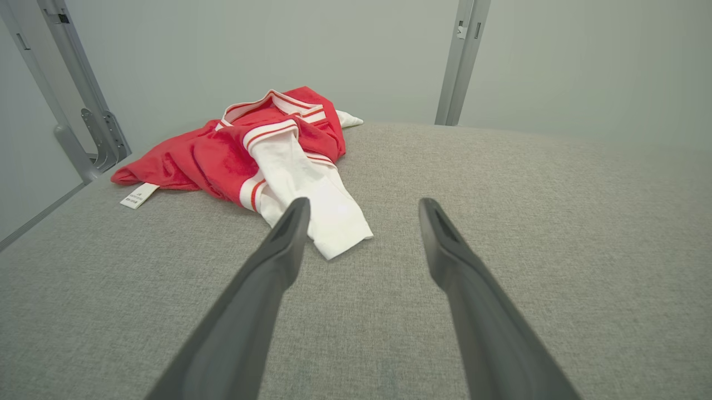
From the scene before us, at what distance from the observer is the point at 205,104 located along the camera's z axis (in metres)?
0.78

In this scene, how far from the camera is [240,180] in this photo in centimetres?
24.6

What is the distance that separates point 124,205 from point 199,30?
1.984 feet

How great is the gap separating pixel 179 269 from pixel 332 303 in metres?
0.12

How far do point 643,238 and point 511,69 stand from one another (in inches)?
23.54

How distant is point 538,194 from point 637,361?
0.541 ft

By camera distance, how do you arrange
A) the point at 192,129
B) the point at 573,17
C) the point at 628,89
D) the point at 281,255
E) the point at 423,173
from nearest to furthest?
the point at 281,255, the point at 423,173, the point at 192,129, the point at 573,17, the point at 628,89

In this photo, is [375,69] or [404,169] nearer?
[404,169]

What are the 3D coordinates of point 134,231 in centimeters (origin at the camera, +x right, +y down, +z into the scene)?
(-19.7, 3.5, 23.5)

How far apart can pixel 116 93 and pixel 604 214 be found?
3.672 ft

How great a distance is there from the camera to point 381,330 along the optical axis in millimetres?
176

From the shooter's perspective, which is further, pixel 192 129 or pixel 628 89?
pixel 628 89

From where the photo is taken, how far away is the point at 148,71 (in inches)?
28.58

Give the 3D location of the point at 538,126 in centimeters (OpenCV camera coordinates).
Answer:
(53.0, -18.9, 77.3)

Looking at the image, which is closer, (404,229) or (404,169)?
(404,229)

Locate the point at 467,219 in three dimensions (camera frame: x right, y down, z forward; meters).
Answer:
(0.104, 0.026, 0.251)

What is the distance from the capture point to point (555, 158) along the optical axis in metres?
0.36

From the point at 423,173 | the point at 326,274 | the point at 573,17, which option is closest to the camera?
the point at 326,274

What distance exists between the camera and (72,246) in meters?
0.22

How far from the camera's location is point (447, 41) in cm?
65.6

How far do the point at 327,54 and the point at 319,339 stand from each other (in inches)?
26.91

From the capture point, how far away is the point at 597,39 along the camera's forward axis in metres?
0.64

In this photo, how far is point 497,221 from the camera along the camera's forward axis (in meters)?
0.25
